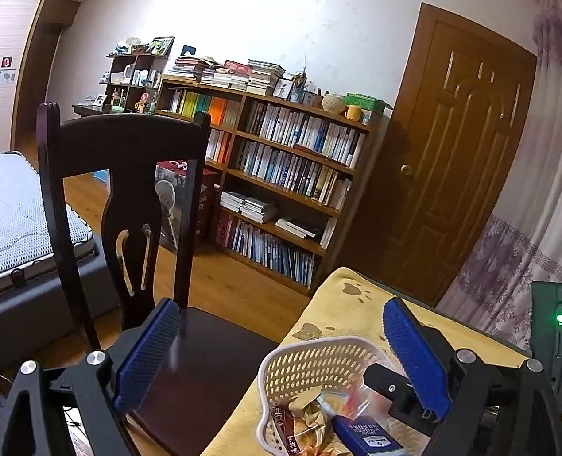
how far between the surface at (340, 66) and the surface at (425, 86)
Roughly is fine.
55 centimetres
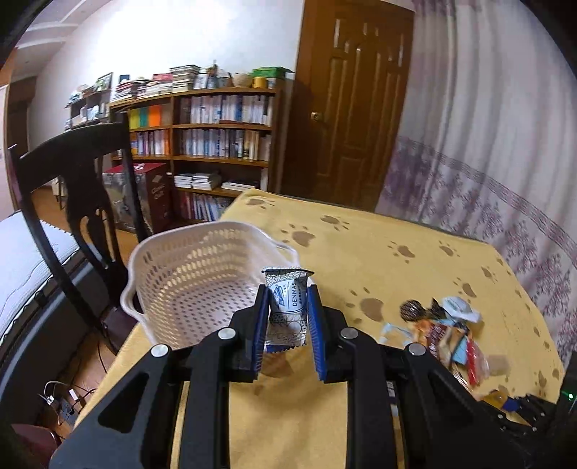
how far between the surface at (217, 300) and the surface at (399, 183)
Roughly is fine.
138 centimetres
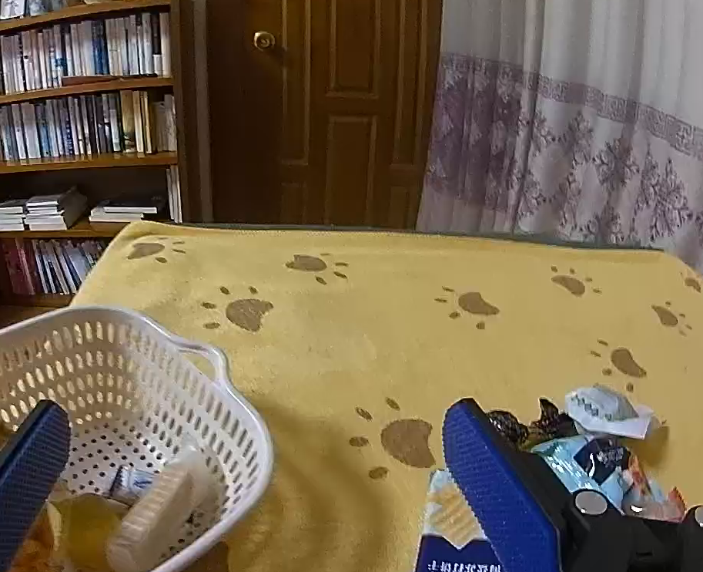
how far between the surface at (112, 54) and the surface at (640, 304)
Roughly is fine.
152 centimetres
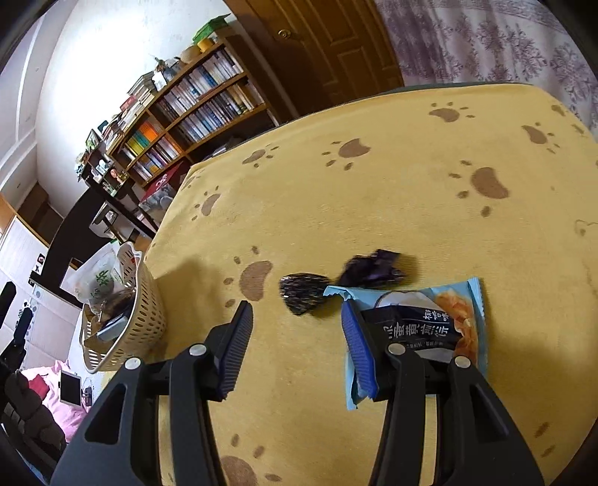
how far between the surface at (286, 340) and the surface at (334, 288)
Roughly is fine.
6 centimetres
